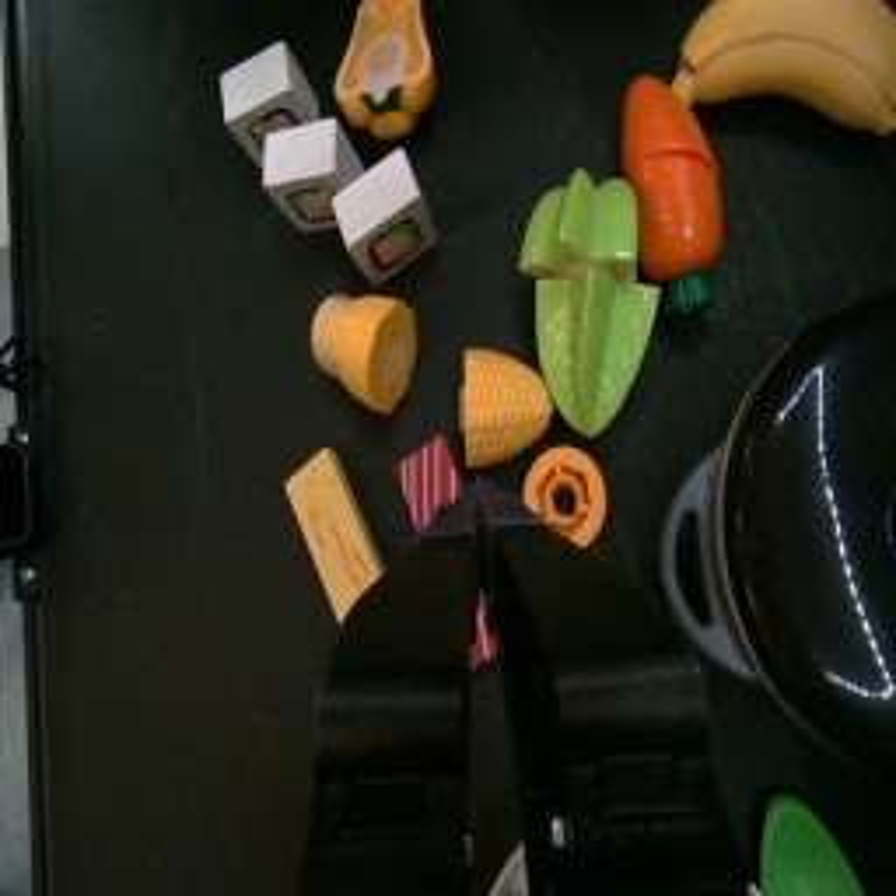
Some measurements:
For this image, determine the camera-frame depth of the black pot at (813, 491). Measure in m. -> approximately 0.155 m
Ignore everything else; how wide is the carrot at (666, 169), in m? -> approximately 0.034 m
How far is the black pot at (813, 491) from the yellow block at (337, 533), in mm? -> approximately 185 mm
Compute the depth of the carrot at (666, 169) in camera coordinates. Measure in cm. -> approximately 22.0 cm
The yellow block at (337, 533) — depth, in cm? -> approximately 25.4 cm
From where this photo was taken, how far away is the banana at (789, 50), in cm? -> approximately 22.0 cm
